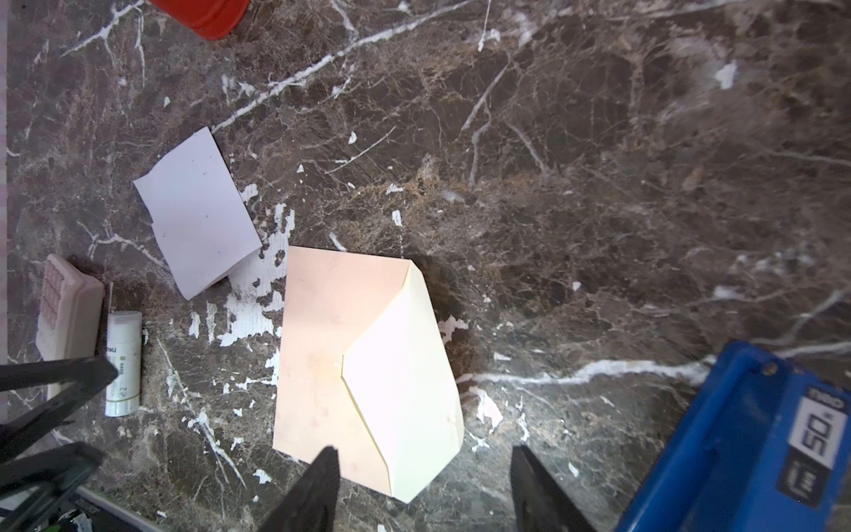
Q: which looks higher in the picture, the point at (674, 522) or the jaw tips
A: the jaw tips
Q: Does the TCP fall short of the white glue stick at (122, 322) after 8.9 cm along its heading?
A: yes
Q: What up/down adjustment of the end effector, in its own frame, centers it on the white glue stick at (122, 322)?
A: 9.4 cm down
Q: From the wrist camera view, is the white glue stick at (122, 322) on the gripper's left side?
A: yes
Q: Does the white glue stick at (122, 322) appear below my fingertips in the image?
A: no
